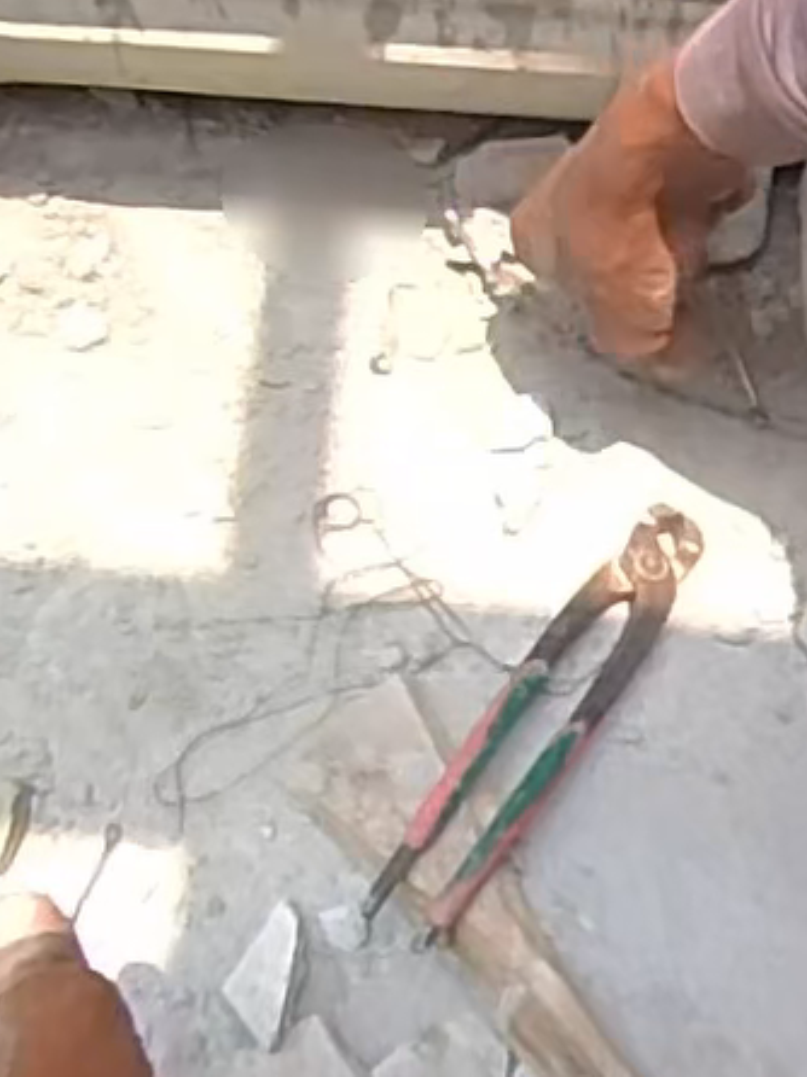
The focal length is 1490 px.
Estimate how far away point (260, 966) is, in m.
0.55
